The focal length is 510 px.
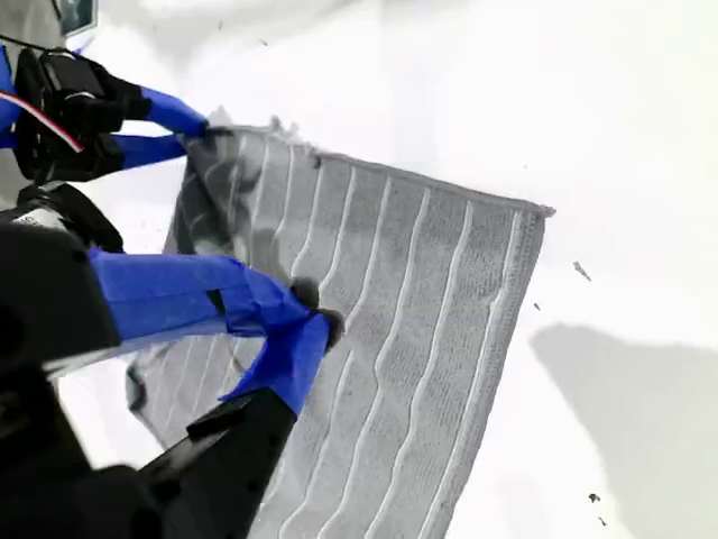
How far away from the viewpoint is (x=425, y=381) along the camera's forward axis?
23.4 cm

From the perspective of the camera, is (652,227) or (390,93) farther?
(390,93)

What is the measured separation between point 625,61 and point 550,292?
0.272ft

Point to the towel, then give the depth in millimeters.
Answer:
(415,316), 233 millimeters

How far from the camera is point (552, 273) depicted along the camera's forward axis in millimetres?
190

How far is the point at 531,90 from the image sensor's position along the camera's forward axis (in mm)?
191

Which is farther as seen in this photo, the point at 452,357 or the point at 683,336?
the point at 452,357

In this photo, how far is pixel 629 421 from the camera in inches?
6.87

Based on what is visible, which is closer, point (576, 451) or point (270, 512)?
point (576, 451)

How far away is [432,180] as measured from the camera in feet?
0.723

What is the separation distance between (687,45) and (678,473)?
0.137 metres

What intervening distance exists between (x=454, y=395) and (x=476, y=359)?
0.022 m

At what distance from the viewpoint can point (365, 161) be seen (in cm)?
24.6

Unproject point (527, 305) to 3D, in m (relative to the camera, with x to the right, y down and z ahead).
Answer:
(0.064, 0.014, 0.197)

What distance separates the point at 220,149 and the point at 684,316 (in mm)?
271

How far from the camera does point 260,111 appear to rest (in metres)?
0.298

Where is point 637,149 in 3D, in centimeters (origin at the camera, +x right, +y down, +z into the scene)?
(9.1, -3.9, 16.8)

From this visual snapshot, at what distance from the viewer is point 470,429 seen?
22.6 cm
